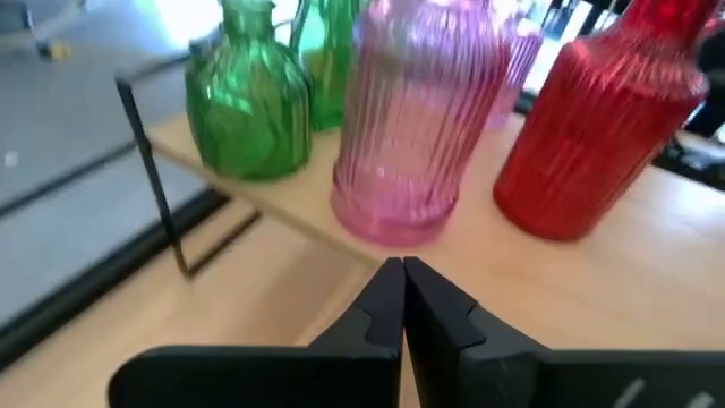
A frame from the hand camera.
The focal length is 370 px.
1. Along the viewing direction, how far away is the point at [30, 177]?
146.9 centimeters
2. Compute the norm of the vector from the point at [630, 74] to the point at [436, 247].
10.6 centimeters
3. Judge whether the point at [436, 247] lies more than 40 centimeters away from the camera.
no
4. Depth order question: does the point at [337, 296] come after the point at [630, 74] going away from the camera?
yes
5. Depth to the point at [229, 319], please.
29.1 centimeters
